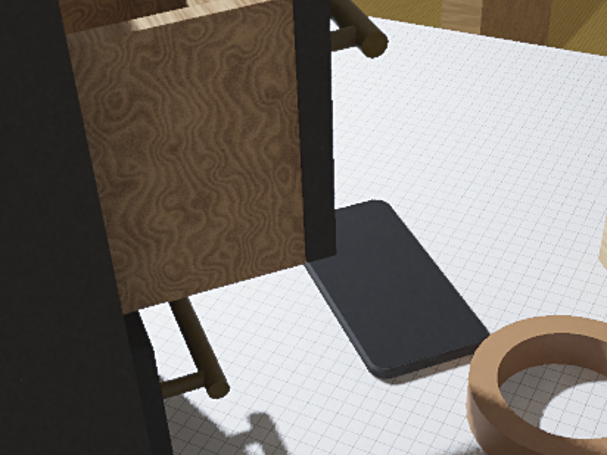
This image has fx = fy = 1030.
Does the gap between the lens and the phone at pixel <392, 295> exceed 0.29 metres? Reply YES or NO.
YES
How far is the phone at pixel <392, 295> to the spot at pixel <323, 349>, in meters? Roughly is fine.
approximately 0.06 metres
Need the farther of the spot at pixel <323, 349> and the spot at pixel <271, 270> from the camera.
the spot at pixel <323, 349>
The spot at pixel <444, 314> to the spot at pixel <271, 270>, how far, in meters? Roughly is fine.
approximately 0.24 metres
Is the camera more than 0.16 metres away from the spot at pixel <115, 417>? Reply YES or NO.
YES
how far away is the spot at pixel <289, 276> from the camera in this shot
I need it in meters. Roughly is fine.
approximately 0.66 metres
